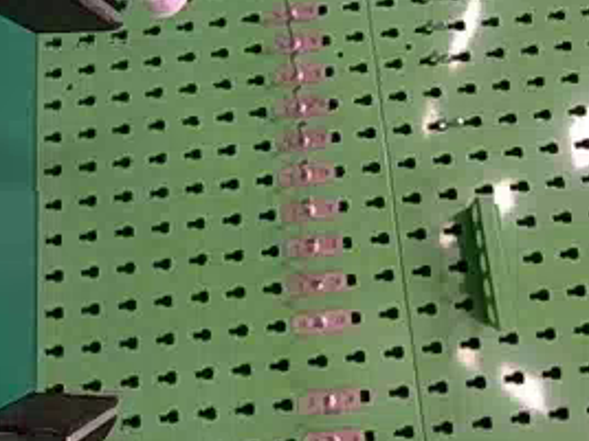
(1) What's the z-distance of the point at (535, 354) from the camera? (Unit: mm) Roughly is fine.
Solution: 581 mm
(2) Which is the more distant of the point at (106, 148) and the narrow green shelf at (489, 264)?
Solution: the point at (106, 148)
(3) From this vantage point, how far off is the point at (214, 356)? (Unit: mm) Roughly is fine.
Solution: 641 mm
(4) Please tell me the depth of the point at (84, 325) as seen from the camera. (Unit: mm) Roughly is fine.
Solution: 674 mm
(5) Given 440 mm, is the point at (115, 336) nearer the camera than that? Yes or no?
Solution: no
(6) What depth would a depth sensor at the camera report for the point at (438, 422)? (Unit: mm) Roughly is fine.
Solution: 585 mm
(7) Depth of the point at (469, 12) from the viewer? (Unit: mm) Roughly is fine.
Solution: 663 mm
